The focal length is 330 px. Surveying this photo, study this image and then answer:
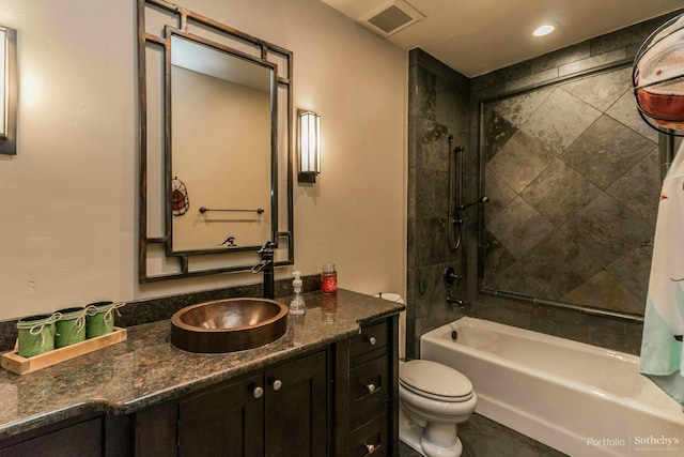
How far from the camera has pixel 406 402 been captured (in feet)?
6.33

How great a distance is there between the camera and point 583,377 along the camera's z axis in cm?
236

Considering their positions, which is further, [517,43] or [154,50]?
[517,43]

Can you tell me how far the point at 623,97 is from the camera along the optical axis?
2281 millimetres

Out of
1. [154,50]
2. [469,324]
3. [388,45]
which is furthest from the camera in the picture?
[469,324]

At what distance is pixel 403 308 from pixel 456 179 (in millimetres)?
1680

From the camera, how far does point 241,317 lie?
4.63ft

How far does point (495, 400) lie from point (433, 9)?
2590 millimetres

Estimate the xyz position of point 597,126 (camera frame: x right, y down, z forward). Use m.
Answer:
(1.89, -0.75, 2.40)

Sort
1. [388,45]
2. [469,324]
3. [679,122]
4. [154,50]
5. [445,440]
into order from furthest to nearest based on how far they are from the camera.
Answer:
1. [469,324]
2. [388,45]
3. [445,440]
4. [154,50]
5. [679,122]

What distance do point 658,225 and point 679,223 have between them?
0.22 feet

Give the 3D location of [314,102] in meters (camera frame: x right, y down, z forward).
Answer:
(-0.16, -0.75, 1.93)

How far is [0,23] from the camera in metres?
1.05

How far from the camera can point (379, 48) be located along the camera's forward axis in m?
2.33

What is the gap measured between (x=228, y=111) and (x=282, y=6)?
2.31ft

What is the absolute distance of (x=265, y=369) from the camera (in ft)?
3.53

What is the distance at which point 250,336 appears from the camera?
1092mm

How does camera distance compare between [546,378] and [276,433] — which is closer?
[276,433]

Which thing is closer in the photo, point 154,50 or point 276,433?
point 276,433

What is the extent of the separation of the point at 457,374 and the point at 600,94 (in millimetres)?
2246

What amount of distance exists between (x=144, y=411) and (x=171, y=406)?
6 centimetres

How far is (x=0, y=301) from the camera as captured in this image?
1.05 meters

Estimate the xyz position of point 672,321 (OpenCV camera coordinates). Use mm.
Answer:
(1176, 331, 1157)
